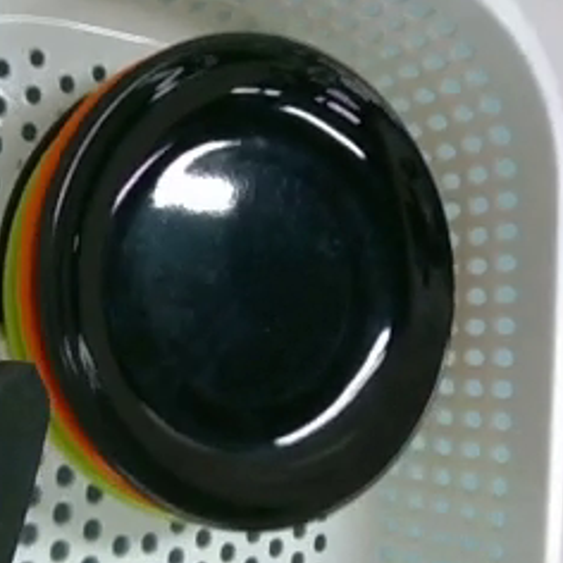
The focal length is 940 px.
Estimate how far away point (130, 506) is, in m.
0.308
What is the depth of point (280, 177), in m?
0.297
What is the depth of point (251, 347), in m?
0.292
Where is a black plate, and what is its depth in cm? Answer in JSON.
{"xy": [242, 263], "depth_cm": 29.0}
